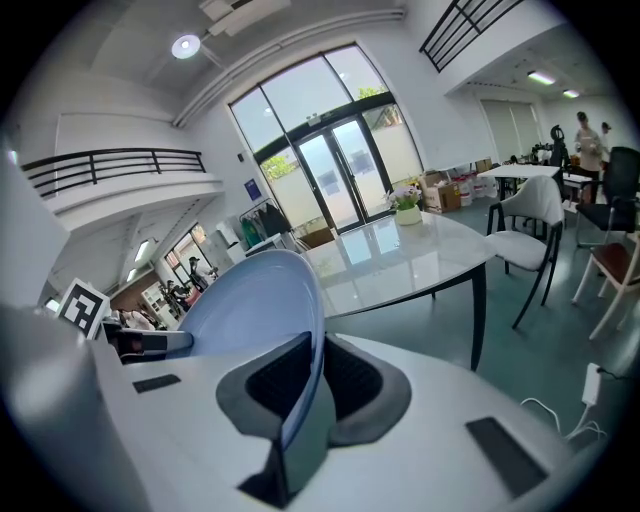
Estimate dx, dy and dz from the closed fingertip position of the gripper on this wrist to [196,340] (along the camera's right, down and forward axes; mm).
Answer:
(-147, 49, 37)

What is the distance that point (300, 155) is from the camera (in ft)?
9.816

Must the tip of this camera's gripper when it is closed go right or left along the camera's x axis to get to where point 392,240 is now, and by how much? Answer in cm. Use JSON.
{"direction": "right", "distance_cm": 32.5}

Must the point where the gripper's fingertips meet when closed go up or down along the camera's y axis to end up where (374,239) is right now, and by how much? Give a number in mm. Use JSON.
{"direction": "up", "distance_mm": 149}

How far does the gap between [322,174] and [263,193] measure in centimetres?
138.8

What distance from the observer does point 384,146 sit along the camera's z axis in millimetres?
2735

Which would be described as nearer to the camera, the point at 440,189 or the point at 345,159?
the point at 440,189

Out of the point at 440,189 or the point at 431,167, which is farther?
the point at 431,167

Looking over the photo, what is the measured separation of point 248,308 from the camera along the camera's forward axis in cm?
15.7

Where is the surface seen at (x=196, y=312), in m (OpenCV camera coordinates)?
(-0.156, 0.068, 0.154)

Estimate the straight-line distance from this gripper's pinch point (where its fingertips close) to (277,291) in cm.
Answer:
6.1

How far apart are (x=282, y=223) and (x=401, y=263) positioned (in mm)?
2910

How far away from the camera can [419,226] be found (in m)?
0.611

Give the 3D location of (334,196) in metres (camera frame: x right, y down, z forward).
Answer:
(0.332, -1.425, 3.298)

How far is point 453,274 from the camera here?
306mm

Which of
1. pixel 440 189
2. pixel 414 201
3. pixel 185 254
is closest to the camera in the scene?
pixel 414 201

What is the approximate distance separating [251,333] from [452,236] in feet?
2.064

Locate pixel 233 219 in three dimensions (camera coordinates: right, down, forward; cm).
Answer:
(-208.4, -94.9, 330.0)

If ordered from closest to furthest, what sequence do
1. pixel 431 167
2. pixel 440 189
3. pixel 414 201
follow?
1. pixel 414 201
2. pixel 440 189
3. pixel 431 167

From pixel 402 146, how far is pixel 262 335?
13.391 ft

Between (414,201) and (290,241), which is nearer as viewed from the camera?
(414,201)

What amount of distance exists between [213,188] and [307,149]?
7.521 ft

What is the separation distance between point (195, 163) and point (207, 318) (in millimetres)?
4424

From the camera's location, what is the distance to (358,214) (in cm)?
336.1

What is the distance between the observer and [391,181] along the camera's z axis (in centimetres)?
300.6

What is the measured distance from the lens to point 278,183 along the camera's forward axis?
10.880 ft

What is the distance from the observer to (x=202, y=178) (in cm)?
249.5
